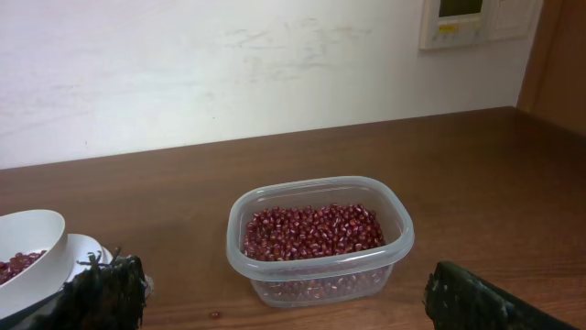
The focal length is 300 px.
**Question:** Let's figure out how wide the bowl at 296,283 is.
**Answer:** Approximately 15.4cm.

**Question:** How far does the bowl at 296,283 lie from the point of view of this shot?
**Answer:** Approximately 24.1cm.

